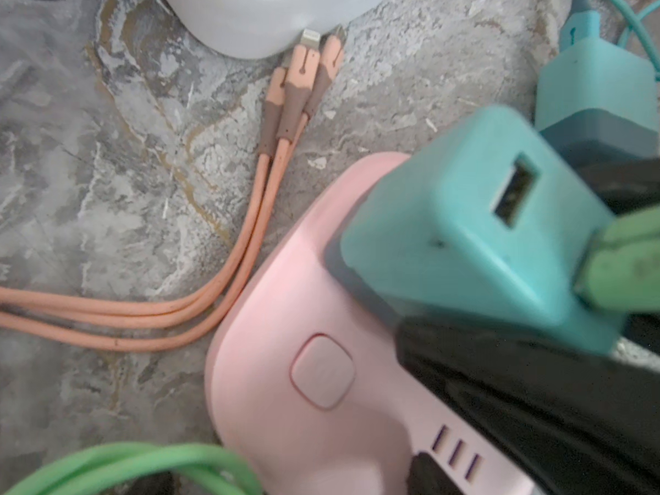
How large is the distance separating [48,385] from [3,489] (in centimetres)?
2.6

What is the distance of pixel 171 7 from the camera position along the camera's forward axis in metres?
0.123

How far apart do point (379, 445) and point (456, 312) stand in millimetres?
44

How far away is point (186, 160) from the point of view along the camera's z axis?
11.9 centimetres

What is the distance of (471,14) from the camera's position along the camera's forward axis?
181 mm

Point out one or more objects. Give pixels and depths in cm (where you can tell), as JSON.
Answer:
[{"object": "loose teal charger", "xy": [594, 91], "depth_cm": 16.1}, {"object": "teal plug", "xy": [474, 234], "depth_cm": 5.7}, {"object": "pink socket", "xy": [268, 326], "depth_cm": 9.0}, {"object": "green cable", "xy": [114, 474]}]

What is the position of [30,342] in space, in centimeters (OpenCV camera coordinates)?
(-8.4, 2.5, 9.4)

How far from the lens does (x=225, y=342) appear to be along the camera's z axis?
86mm

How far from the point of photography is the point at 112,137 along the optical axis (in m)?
0.112

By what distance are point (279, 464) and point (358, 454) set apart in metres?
0.020

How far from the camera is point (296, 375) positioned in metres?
0.089

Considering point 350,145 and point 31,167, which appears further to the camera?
point 350,145

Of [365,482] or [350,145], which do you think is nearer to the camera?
[365,482]

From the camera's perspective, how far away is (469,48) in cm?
17.7

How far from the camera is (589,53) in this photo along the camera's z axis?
166mm

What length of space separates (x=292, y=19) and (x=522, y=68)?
12.1cm

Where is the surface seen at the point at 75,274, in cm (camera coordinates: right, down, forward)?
(-7.5, 0.7, 10.1)

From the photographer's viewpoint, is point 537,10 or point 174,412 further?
point 537,10
